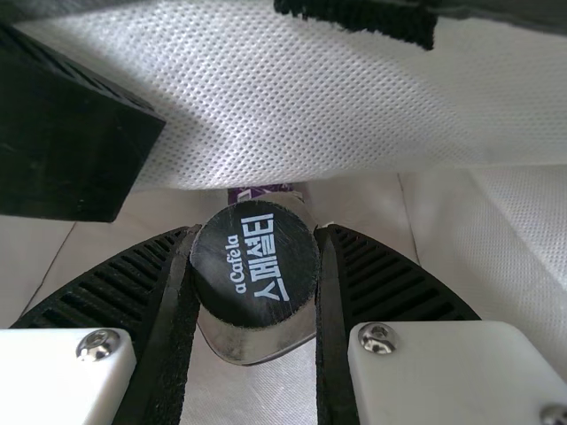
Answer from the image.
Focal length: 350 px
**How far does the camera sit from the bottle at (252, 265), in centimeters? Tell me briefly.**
Measured from the camera, the bottle at (252, 265) is 9.5 cm away.

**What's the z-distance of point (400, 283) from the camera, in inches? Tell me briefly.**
The estimated depth of point (400, 283) from the camera is 3.3 in.

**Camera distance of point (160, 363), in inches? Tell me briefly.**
The distance between the lens and point (160, 363) is 2.6 in.

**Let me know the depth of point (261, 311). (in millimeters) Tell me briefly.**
The z-distance from the camera to point (261, 311) is 95 mm.

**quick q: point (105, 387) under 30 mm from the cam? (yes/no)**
No.

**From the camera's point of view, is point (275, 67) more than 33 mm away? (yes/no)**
Yes.

